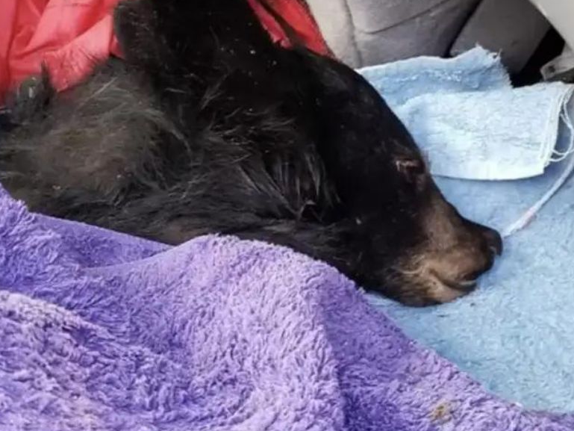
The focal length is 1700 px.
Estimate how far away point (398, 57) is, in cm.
139.3
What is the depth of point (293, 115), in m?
1.19
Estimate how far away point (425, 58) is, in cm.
135.8
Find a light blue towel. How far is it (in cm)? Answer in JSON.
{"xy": [545, 259], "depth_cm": 123.5}
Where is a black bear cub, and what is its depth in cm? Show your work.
Pixel: (235, 146)
Opposite edges: (31, 81), (497, 236)
Apparent span = √((497 − 31)² + (236 − 81)²) = 491 px
Physical span ≈ 34.2 cm
Depth = focal length × physical span / apparent span = 1700 × 34.2 / 491 = 118.4 cm
